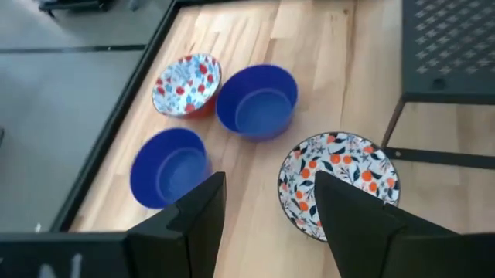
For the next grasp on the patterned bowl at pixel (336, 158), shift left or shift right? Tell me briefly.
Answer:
Right, that's it.
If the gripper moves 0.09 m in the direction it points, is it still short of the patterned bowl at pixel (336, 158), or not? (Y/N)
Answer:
Y
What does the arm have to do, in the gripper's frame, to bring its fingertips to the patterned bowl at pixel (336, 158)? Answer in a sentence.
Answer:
Move the gripper 0.094 m to the right, 0.068 m down and 0.183 m forward.
